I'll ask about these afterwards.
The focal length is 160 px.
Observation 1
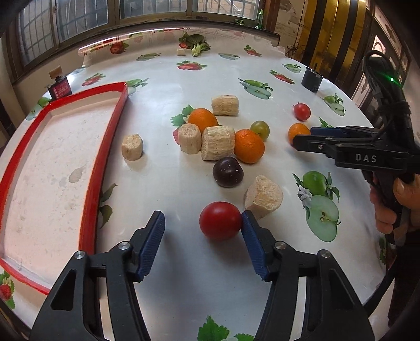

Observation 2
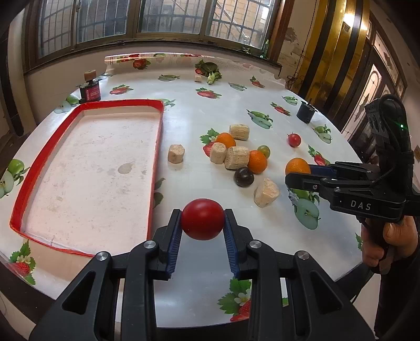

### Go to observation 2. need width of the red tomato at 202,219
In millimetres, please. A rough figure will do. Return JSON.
{"result_mm": 31}

